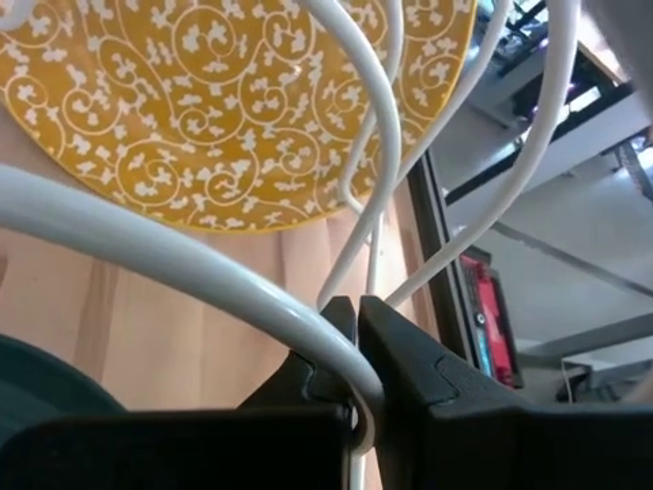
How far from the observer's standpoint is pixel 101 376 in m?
0.191

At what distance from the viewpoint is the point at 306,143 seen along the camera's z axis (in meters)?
0.234

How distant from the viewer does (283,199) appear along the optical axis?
9.40 inches

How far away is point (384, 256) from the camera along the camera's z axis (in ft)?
1.104

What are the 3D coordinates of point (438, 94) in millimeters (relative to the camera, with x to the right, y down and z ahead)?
(53, -71, 209)

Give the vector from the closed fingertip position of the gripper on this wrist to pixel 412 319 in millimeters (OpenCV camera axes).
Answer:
(53, 37, 217)

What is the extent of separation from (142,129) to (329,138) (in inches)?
3.81

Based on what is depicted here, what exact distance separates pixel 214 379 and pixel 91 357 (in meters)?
0.057

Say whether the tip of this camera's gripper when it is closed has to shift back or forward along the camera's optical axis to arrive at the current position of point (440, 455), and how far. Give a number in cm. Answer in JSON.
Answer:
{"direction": "back", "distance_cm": 5.6}

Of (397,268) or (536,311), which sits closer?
(397,268)

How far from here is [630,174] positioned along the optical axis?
4.178m

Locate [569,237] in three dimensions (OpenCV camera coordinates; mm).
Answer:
(1506, -47, 2736)

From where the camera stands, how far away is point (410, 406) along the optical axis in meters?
0.064

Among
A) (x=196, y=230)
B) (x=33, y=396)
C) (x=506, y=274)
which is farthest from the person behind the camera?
(x=506, y=274)

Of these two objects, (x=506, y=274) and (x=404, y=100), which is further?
(x=506, y=274)

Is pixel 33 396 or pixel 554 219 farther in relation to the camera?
pixel 554 219

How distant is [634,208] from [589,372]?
2.554 meters

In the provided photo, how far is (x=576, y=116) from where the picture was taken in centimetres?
152.9

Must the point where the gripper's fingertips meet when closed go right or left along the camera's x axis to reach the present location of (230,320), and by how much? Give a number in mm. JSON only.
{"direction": "left", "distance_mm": 62}

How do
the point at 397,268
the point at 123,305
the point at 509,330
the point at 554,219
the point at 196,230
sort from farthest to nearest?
the point at 554,219 > the point at 509,330 > the point at 397,268 > the point at 196,230 > the point at 123,305

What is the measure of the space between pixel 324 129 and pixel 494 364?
3.380 feet

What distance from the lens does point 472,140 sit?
8.347ft

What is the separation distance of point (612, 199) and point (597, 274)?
1214mm

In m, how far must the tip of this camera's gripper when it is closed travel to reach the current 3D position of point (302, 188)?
0.140

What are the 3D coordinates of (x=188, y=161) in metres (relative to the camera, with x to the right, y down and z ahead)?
(-0.073, -0.044, 0.235)

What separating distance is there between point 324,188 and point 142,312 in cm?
11.1

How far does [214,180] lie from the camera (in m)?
0.238
